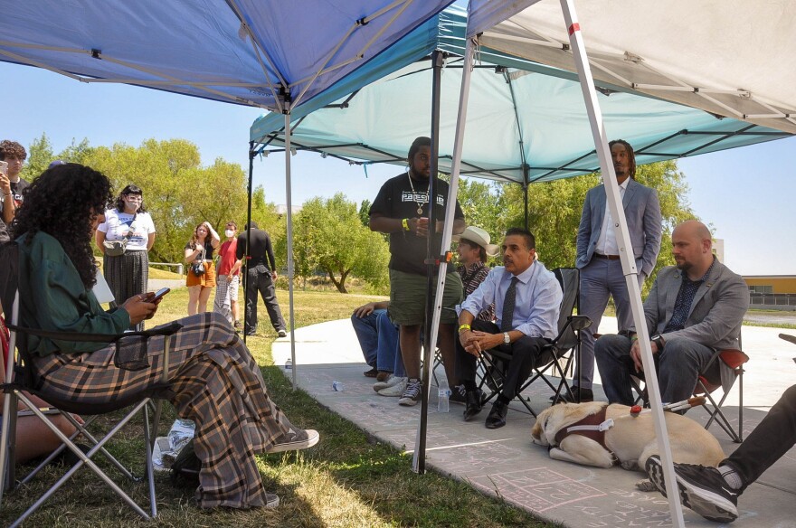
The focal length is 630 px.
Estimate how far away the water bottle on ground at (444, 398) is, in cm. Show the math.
Edge pixels: (444, 386), (443, 412)
Physical size ≈ 20.0 cm
Apparent size = √((444 - 443)² + (412 - 386)²) = 26 px
Distance = focal length × physical size / apparent size = 630 × 20.0 / 26 = 484.6 cm
